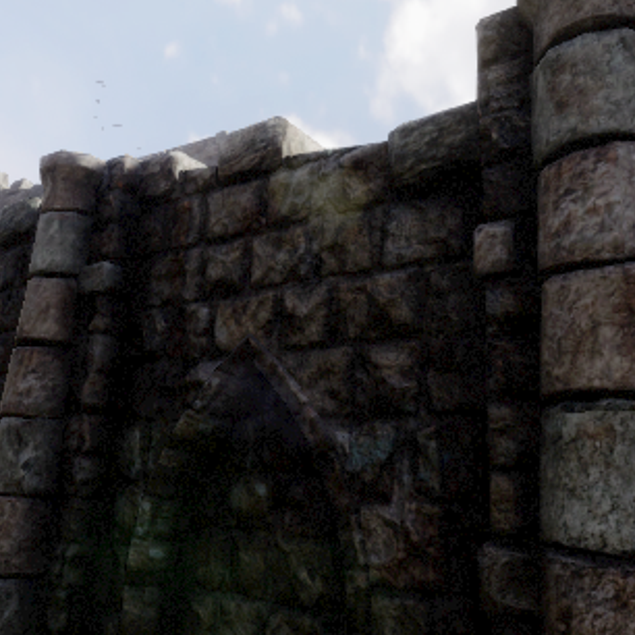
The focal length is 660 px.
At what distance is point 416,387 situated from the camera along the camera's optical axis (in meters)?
4.00

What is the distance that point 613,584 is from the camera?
269 centimetres

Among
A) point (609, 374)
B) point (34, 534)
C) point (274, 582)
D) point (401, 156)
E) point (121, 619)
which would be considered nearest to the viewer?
point (609, 374)

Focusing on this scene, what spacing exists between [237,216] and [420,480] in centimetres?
253

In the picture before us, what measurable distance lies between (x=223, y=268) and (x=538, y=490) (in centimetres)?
293

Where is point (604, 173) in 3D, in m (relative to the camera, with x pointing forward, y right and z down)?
(3.10, 1.33, -0.68)

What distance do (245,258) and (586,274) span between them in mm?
2723

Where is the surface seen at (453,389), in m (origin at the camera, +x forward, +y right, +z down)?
(3.86, 0.77, 0.40)

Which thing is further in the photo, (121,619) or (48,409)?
(48,409)

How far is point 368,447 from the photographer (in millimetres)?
4100

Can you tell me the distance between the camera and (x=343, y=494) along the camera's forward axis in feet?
13.5

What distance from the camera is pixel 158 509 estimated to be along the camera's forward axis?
5088 millimetres

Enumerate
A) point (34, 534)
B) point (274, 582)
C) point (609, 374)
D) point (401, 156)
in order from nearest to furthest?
point (609, 374) < point (401, 156) < point (274, 582) < point (34, 534)

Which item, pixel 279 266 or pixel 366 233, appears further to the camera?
pixel 279 266

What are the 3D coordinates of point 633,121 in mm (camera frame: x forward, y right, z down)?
(3132, 1485, -933)

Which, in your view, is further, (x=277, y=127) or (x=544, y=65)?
(x=277, y=127)

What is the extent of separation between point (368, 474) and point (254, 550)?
125 centimetres

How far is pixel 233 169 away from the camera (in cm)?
532

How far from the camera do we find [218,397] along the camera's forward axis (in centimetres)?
499

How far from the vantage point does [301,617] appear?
14.5 ft

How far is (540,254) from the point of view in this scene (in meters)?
3.28

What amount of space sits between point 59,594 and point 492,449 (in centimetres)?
360

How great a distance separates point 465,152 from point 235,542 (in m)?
3.14
